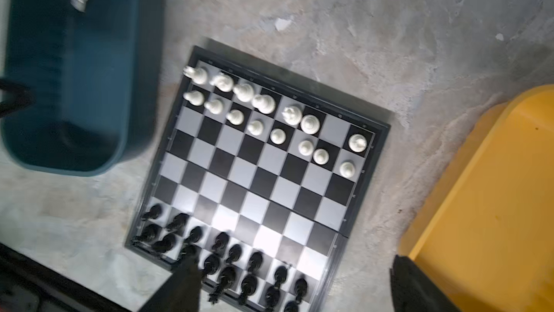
Prompt: Would a gripper entering from the right border of the photo reach the yellow tray at (530, 236) sooner than one entering from the left border?
Response: yes

Prompt: When the gripper slides sideways to push the white pawn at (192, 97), which side of the gripper leads, right or left, from the camera's view?
Response: left

Prompt: Would the white pawn be cut away before the middle if you cropped the photo bit by bit from its right side?
Response: no

